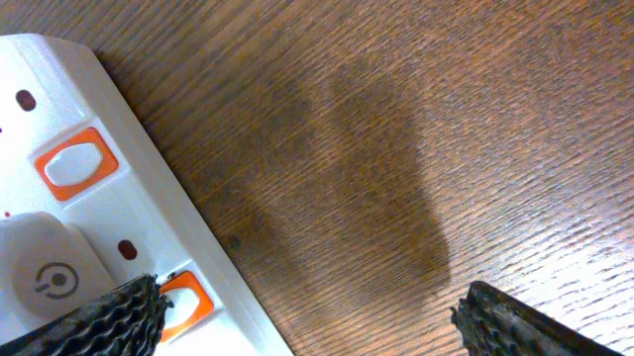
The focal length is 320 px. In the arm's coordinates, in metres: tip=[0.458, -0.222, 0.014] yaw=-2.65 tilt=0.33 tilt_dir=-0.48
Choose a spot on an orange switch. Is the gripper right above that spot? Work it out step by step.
Orange switch: at (183, 290)
Going straight down, the gripper lands at: (326, 263)
Gap right in the image ≈ -0.042 m
Gap up in the image ≈ -0.002 m
Image right, in the arm's axes = (cos(yaw), sin(yaw)) = (cos(-2.65), sin(-2.65)) = (-0.882, -0.472)
Image up, in the arm's axes = (-sin(yaw), cos(yaw)) = (0.472, -0.882)
Move = gap right * image right + gap up * image up = -0.042 * (-0.882, -0.472) + (-0.002) * (0.472, -0.882) = (0.036, 0.022) m
Goal = tip + move = (0.458, -0.222) + (0.036, 0.022) = (0.494, -0.200) m
Length of the move = sqrt(0.036^2 + 0.022^2) = 0.042 m
Lined up (within 0.02 m)? 0.042 >= 0.02, so no
